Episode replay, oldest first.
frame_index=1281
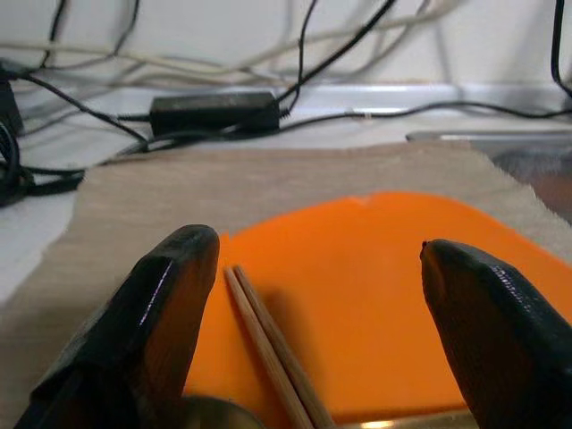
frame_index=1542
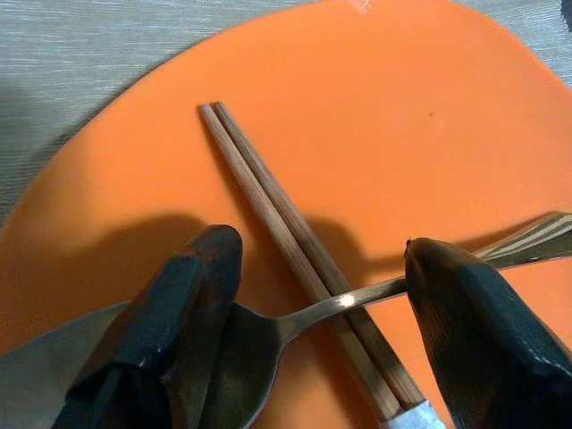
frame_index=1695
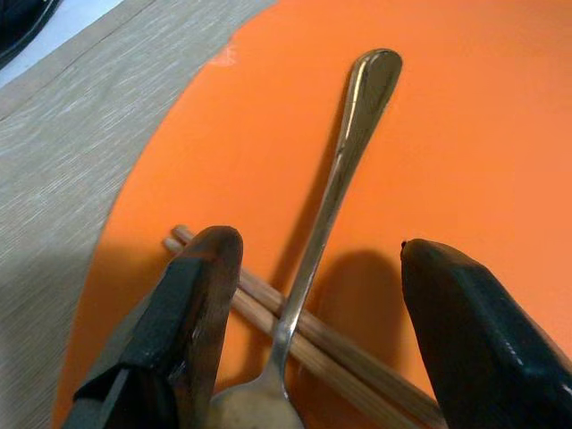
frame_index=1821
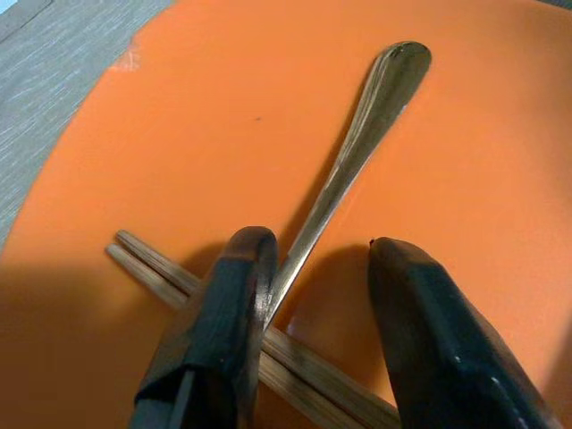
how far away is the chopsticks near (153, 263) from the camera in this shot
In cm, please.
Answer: 11 cm
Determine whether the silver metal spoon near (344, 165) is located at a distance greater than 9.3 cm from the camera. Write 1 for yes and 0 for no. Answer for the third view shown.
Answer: 1
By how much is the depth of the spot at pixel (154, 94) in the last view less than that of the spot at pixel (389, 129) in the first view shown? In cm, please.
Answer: 27 cm
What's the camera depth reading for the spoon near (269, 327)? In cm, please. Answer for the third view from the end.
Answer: 10 cm
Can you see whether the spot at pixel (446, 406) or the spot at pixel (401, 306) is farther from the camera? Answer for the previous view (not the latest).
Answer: the spot at pixel (401, 306)
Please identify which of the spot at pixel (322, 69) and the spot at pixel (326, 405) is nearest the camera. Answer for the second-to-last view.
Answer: the spot at pixel (326, 405)
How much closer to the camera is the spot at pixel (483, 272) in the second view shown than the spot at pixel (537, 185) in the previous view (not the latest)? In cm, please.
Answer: 4 cm
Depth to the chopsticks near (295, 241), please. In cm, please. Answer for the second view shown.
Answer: 11 cm
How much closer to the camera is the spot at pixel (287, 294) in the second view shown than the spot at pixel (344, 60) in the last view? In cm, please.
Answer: 2 cm
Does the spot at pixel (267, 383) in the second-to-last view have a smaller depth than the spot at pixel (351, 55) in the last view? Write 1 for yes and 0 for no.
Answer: 1
